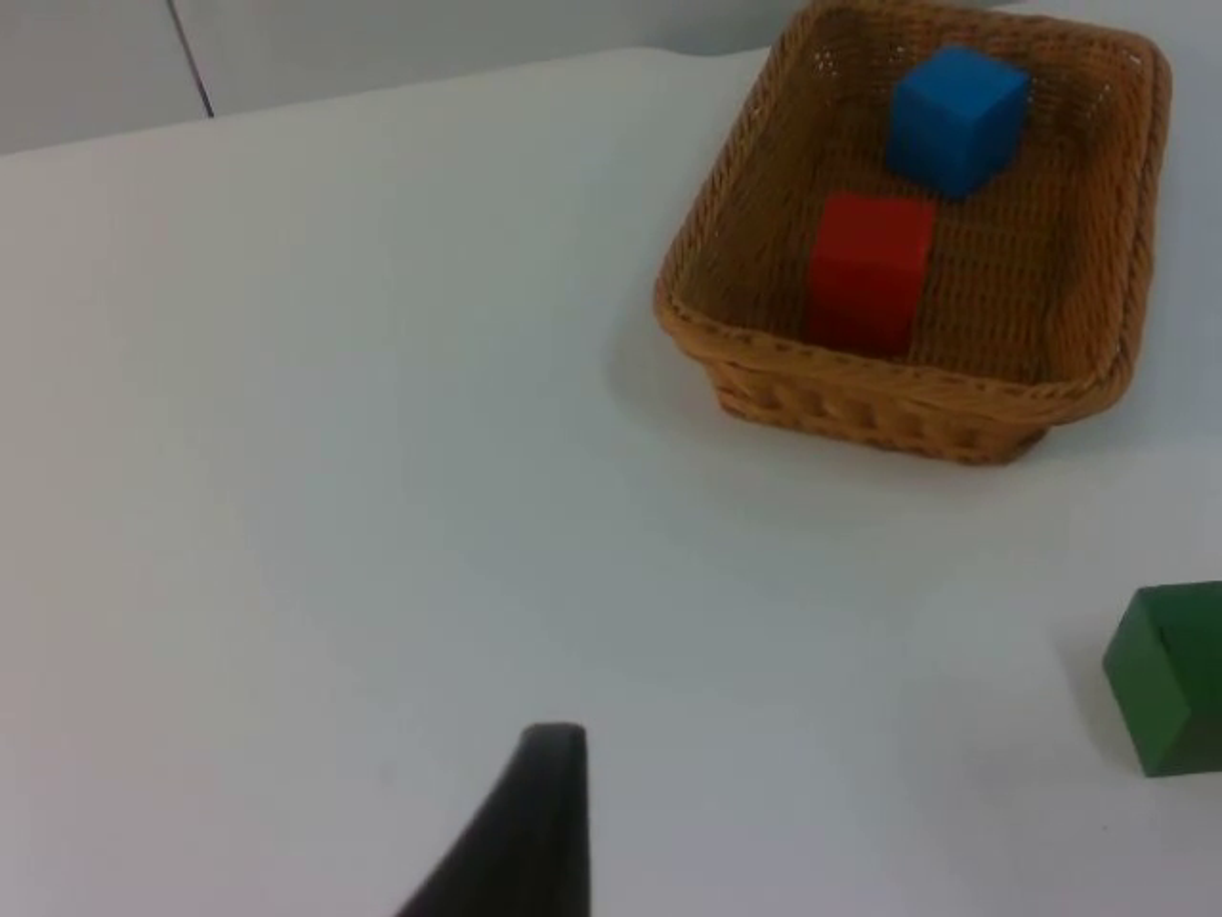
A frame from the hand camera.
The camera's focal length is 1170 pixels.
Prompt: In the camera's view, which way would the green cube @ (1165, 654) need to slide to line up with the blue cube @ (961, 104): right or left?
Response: Left

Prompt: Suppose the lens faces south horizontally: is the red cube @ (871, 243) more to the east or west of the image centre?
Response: West

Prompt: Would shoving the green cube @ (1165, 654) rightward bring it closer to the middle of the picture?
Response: No

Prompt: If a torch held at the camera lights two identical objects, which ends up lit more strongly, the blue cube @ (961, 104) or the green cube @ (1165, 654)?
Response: The green cube

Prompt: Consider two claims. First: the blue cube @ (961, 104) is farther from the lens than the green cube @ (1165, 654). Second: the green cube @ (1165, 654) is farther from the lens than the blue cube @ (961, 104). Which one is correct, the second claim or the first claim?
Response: The first claim

